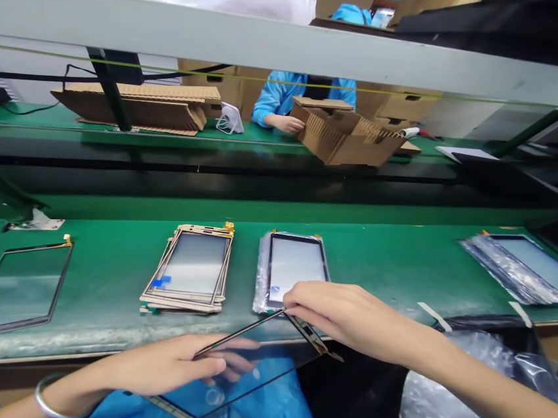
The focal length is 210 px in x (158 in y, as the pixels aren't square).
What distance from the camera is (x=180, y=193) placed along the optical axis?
124.1cm

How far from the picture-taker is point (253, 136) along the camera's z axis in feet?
3.652

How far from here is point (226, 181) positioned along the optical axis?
1246 mm

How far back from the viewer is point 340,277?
50.6 centimetres

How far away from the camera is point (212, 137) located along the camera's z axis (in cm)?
98.5

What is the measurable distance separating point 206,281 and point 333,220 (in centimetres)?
49.7

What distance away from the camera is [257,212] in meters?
0.634

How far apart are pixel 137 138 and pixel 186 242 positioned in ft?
2.730

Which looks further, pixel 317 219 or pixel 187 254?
pixel 317 219

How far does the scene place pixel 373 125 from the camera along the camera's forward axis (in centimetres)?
111.8

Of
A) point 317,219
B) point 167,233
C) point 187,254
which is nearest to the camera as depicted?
point 187,254

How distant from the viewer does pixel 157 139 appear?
3.048ft

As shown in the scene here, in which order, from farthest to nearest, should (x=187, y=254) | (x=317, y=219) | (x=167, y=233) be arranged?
(x=317, y=219) > (x=167, y=233) > (x=187, y=254)

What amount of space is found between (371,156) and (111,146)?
48.19 inches

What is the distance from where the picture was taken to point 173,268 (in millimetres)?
369

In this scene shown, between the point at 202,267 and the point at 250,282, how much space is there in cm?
11.3

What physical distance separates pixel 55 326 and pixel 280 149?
1.187 metres

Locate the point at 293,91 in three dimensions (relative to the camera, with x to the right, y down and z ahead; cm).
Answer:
(6.8, -85.7, 121.7)

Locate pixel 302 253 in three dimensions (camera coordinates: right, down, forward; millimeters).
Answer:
(47, 128, 468)

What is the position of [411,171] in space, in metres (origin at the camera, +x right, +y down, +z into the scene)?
(0.738, -0.278, 1.366)

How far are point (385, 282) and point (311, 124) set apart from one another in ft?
2.920
